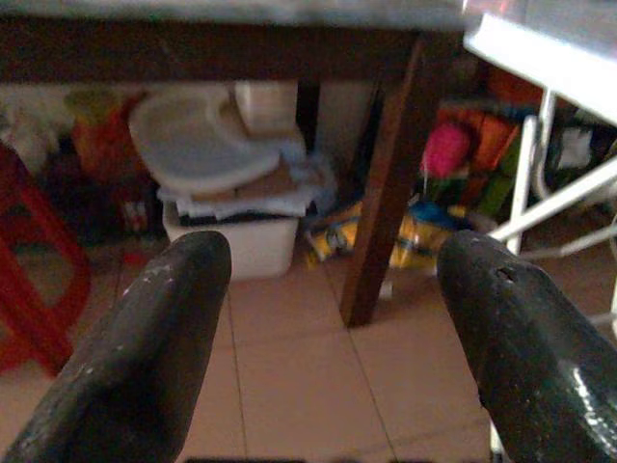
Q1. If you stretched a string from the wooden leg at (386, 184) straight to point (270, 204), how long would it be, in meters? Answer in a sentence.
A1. The estimated distance from point (270, 204) to the wooden leg at (386, 184) is 0.324m.

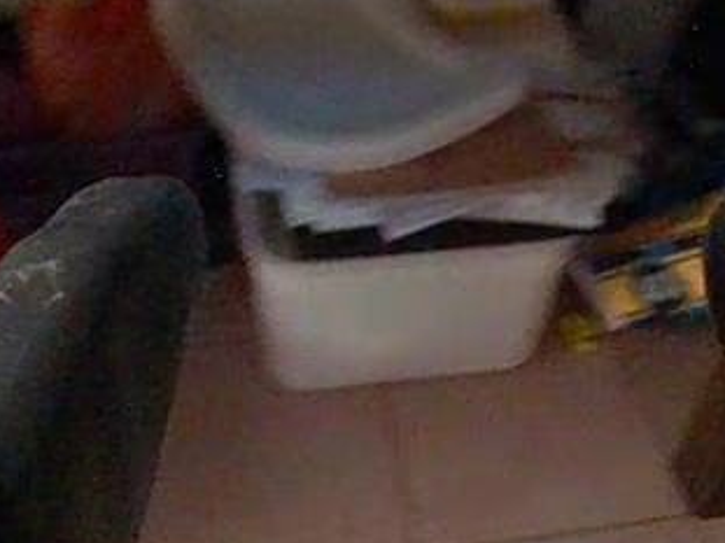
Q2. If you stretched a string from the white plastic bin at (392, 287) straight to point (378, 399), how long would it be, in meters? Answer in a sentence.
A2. The estimated distance from point (378, 399) to the white plastic bin at (392, 287) is 0.168m.

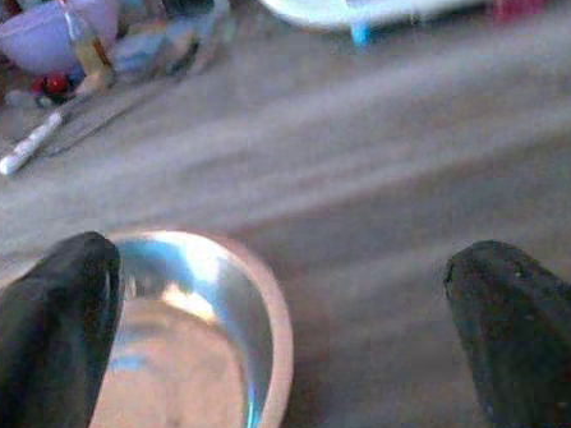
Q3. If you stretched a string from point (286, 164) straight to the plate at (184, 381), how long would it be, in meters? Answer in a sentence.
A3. The estimated distance from the plate at (184, 381) to point (286, 164) is 0.127m.

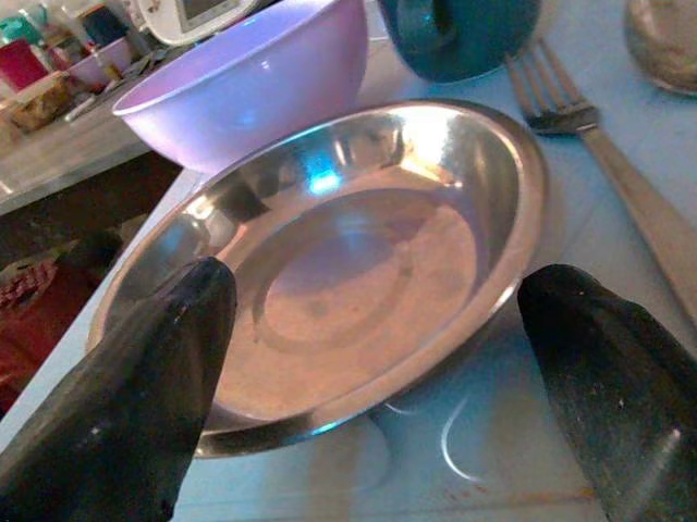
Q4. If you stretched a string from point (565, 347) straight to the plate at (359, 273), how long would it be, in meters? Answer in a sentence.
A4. The estimated distance from the plate at (359, 273) to point (565, 347) is 0.082m.

